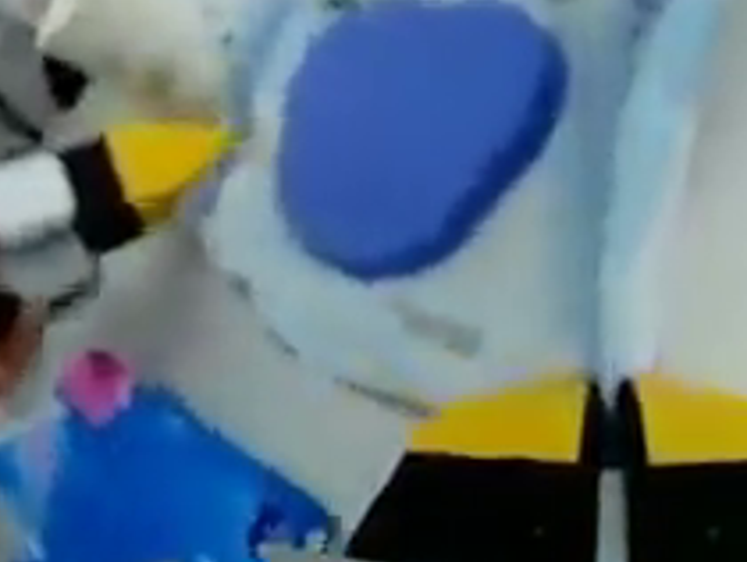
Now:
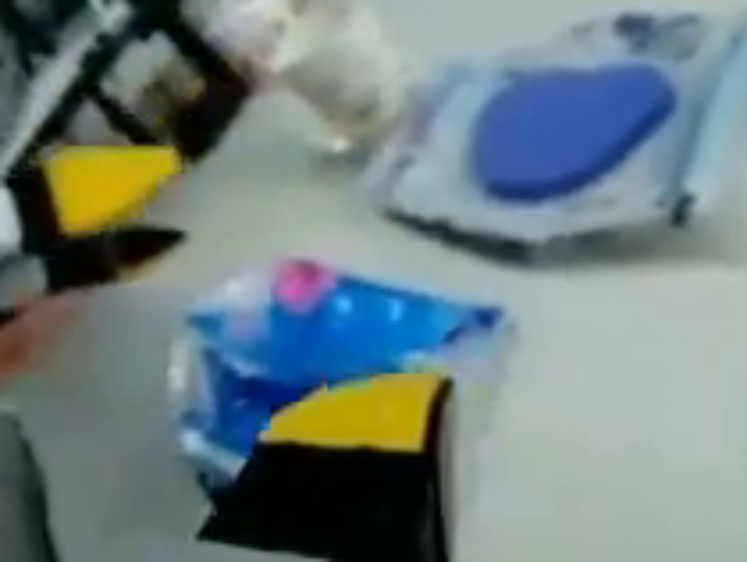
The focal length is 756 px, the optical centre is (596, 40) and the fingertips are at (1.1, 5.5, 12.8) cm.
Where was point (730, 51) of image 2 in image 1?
out of view
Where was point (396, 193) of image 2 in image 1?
[212, 225]
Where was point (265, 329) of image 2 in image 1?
[58, 471]
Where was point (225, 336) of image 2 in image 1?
[16, 483]
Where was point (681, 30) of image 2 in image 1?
out of view
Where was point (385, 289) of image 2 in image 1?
[184, 413]
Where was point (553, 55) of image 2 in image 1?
out of view
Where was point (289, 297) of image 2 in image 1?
[86, 411]
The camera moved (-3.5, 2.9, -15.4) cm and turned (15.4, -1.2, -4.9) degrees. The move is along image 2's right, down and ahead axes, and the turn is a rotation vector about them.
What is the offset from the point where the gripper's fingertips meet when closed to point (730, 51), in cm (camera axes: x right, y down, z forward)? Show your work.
In image 1: out of view, so can't triangulate
Estimated depth: about 27.5 cm
Right of the camera = (x - centre x) * depth / focal length = (730 - 596) * 27.5 / 756 = 4.9 cm
Down from the camera = (y - centre y) * depth / focal length = (51 - 40) * 27.5 / 756 = 0.4 cm
Offset = (right, down, depth) - fingertips = (4.9, 0.4, 27.5) - (1.1, 5.5, 12.8) = (3.8, -5.1, 14.7) cm
Between the fingers? no
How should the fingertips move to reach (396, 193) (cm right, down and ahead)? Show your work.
In image 1: (212, 225)
Lens distortion: too large to triangulate
Estimated depth: about 35.7 cm
Right of the camera: about -9.8 cm
Down from the camera: about 7.6 cm
Offset = (right, down, depth) - fingertips = (-9.8, 7.6, 35.7) - (1.1, 5.5, 12.8) = (-10.9, 2.1, 22.9) cm
Between the fingers? no
